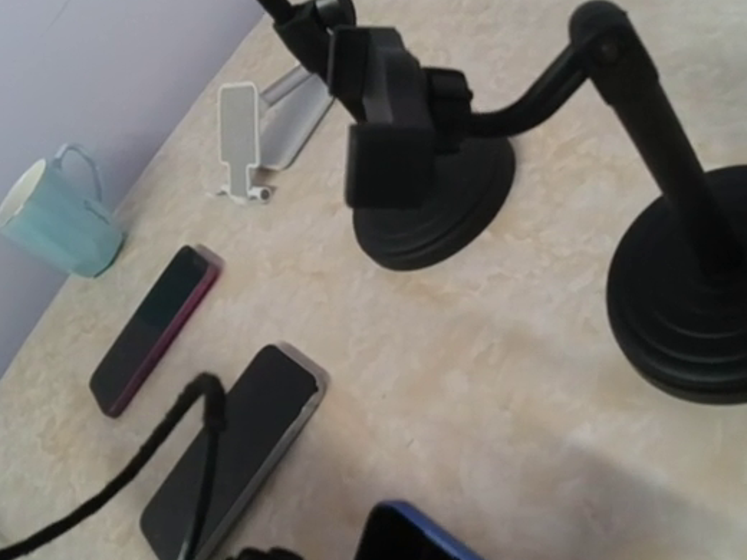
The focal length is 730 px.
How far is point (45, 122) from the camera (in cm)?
75.4
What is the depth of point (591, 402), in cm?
31.4
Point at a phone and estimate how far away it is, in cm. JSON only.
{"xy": [194, 267], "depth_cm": 56.8}
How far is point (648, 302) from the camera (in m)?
0.303
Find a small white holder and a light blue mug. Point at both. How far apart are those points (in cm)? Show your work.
Small white holder: pixel (249, 148), depth: about 57.2 cm
Light blue mug: pixel (45, 216), depth: about 63.6 cm
Offset across the image: about 21.4 cm
Depth offset = 63.6 - 57.2 = 6.4 cm
Total distance = sqrt(offset across the image^2 + depth offset^2) = sqrt(21.4^2 + 6.4^2) = 22.3 cm
